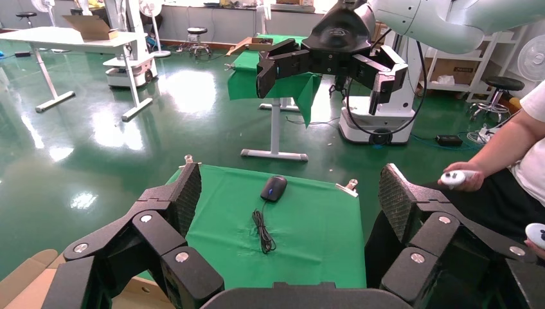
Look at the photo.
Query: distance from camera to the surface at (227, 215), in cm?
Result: 76.7 centimetres
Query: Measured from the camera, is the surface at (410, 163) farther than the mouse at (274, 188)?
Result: Yep
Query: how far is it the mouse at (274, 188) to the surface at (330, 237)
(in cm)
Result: 22.1 centimetres
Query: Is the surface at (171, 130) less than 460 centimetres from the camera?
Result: Yep
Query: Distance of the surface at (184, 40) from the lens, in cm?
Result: 519.4 centimetres
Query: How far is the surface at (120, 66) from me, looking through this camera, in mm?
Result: 3906 millimetres
